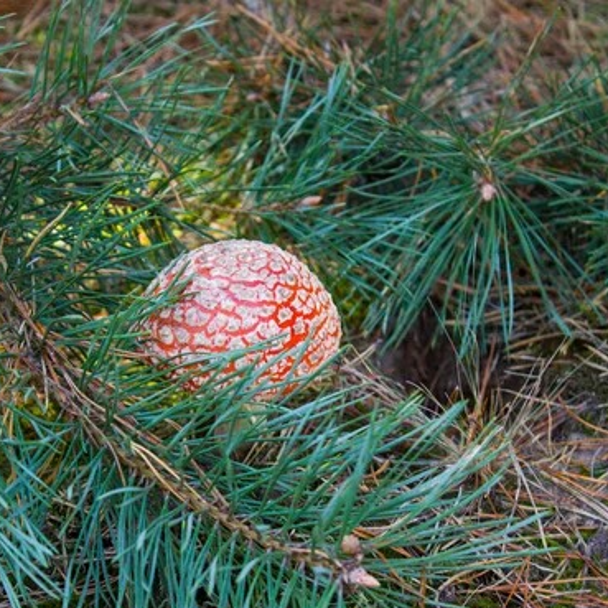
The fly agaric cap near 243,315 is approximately 6 cm in width.
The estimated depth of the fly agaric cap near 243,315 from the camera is 47 cm.
